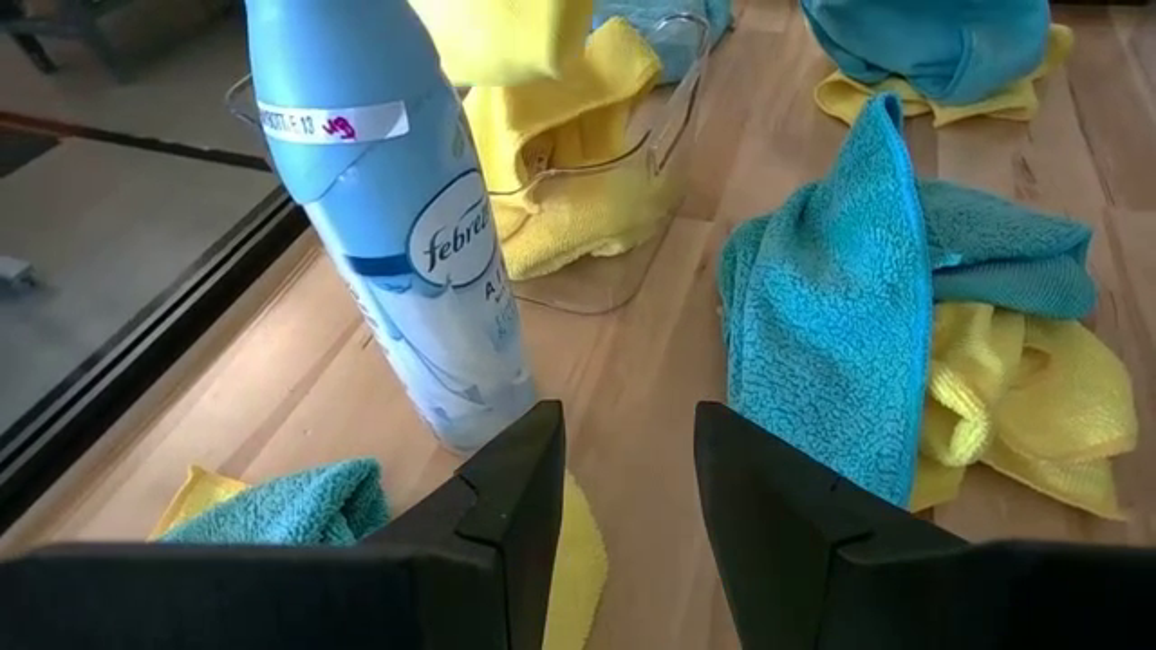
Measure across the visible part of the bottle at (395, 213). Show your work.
Real size ≈ 5.2 cm
Edge pixels: (322, 238), (483, 185)
Size in the image = √((483 − 322)² + (238 − 185)²) = 169 px
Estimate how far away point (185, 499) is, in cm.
27.5
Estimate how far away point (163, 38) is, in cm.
310.6
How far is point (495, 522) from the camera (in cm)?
6.3
